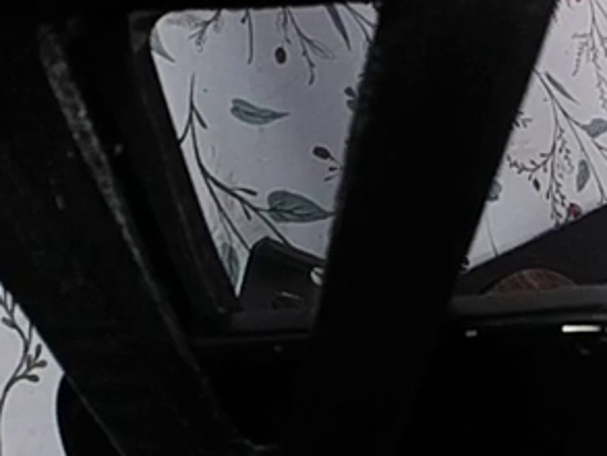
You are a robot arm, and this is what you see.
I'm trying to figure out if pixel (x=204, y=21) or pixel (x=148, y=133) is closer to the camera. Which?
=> pixel (x=148, y=133)
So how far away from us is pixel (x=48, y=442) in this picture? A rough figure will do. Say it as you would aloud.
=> twenty-three centimetres
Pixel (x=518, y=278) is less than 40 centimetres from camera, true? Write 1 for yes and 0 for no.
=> 1
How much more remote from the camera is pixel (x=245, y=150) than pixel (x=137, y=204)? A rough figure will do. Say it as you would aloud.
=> twenty-two centimetres
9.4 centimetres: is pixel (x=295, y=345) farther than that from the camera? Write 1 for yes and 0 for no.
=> 0
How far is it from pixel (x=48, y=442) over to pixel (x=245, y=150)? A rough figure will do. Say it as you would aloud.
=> fourteen centimetres
